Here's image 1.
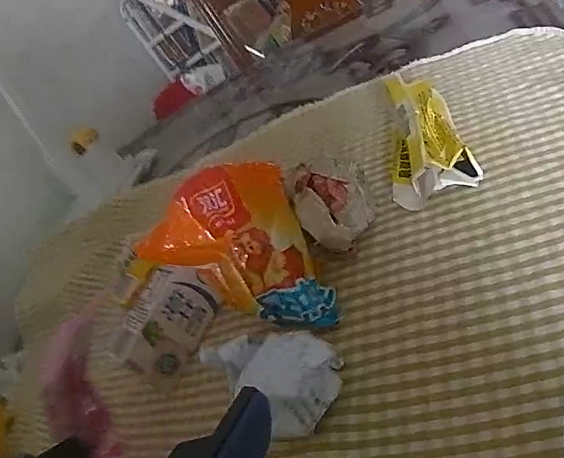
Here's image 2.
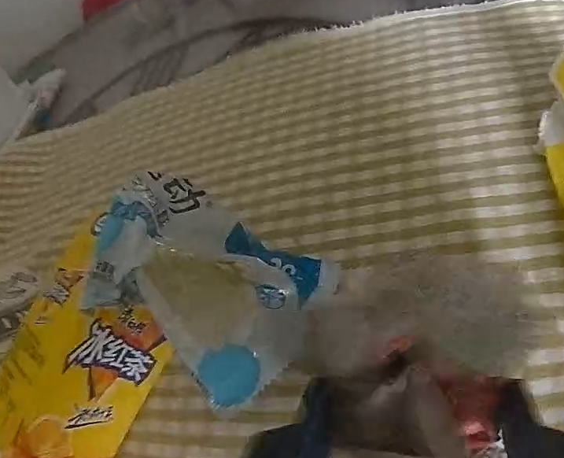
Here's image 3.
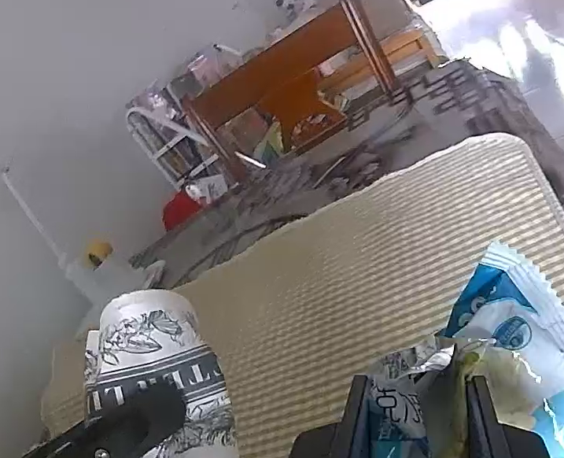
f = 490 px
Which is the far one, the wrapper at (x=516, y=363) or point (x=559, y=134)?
Point (x=559, y=134)
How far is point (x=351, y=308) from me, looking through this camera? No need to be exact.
Roughly 0.42 m
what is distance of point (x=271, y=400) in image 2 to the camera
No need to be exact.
Roughly 0.17 m
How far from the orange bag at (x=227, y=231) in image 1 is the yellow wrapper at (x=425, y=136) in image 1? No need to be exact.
Roughly 0.15 m
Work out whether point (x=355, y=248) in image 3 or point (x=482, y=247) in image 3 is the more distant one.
Point (x=355, y=248) in image 3
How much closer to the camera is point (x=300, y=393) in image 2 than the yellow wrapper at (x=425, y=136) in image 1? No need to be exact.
0.15 m
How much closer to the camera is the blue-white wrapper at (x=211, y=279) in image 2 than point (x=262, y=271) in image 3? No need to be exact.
0.43 m
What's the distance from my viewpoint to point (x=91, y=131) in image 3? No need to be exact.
Roughly 1.29 m
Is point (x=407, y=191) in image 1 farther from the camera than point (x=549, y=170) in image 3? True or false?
False
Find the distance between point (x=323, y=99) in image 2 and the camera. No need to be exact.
Roughly 0.26 m
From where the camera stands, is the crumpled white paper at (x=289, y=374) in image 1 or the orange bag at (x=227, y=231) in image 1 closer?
The crumpled white paper
